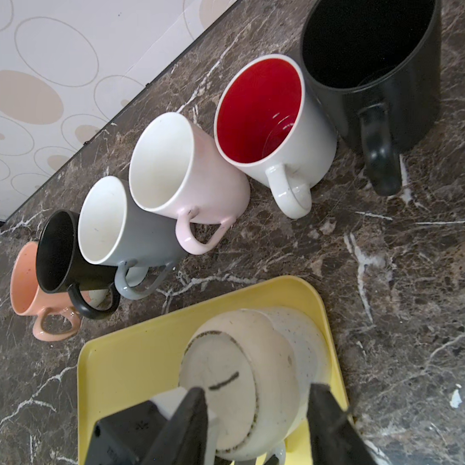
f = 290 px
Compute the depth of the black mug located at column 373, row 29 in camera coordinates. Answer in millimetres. approx. 208 mm
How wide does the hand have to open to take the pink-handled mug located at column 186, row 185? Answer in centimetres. approx. 7.2 cm
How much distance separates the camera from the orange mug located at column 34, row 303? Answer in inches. approx. 13.6 in
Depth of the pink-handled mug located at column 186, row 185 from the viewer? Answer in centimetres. approx. 22.3 cm
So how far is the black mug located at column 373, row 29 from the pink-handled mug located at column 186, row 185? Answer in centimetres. approx. 17.5 cm
